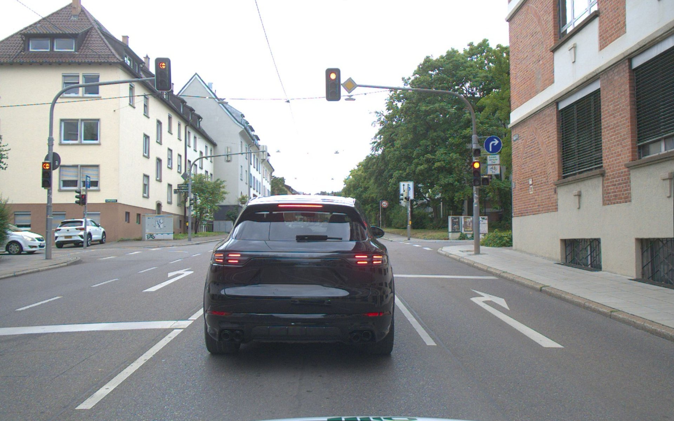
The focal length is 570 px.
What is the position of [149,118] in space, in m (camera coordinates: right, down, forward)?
(-14.66, -6.44, 43.10)

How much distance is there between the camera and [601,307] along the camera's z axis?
9017 mm

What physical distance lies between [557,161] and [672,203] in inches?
218

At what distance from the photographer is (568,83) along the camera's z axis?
15.4 meters

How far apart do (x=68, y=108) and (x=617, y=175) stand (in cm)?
3447

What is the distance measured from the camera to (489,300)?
996 cm

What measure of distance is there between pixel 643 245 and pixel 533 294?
2.99 metres

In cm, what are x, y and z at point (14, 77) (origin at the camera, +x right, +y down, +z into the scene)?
(-2144, -810, 3706)

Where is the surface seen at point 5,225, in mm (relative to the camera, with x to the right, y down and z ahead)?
(-10662, 540, 17914)

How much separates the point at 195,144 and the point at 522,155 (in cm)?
4543

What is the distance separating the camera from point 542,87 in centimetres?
1715

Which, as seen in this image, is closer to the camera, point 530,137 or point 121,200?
point 530,137

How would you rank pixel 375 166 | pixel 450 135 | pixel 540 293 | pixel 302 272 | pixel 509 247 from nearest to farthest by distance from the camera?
pixel 302 272
pixel 540 293
pixel 509 247
pixel 450 135
pixel 375 166

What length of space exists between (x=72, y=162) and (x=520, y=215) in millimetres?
29569

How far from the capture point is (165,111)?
4742cm

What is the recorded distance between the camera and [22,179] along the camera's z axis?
120ft

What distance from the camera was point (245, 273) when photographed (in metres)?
5.37

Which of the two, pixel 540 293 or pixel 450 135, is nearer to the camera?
pixel 540 293

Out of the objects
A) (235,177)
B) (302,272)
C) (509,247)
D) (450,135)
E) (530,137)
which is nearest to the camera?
(302,272)

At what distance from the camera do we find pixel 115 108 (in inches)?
1463

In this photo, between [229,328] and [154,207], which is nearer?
[229,328]

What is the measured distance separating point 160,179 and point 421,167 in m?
21.3

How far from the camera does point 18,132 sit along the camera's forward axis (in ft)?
121
